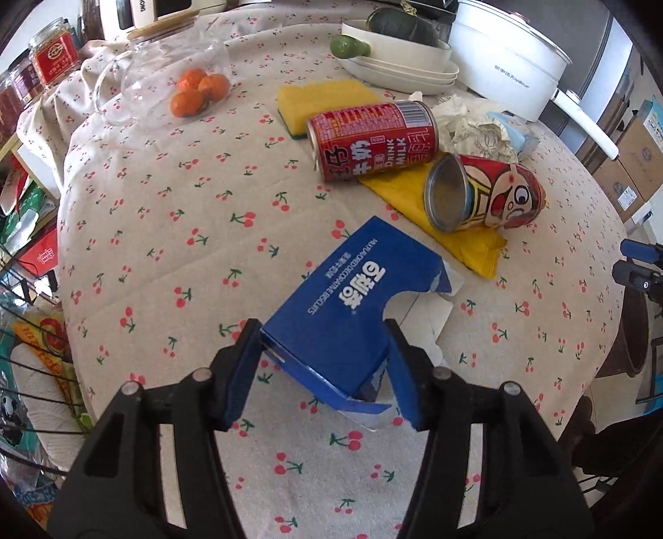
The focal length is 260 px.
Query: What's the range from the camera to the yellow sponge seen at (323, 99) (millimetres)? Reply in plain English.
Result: I'd estimate 193 mm.
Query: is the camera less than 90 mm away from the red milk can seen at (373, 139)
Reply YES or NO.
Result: NO
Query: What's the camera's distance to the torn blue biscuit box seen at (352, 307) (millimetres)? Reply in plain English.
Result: Approximately 108 mm.
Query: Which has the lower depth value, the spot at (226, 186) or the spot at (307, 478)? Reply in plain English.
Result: The closer one is the spot at (307, 478).
